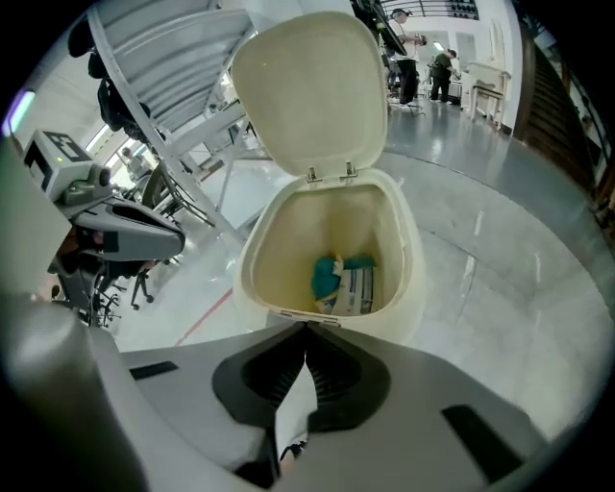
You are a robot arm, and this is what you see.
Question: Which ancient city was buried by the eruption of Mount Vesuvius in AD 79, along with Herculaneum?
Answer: Pompeii

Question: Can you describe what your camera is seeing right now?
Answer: A fisheye view over a gripper shows an open cream-coloured bin with a few blue and white items inside, standing on a shiny floor in a large room with people in the background.

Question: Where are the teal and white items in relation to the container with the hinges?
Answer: Inside it, at the bottom

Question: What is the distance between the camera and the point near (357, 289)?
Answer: around 14.4 inches

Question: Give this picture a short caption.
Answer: Open bin in a busy workspace

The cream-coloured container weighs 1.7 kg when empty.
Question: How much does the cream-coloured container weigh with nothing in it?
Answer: 1.7 kg

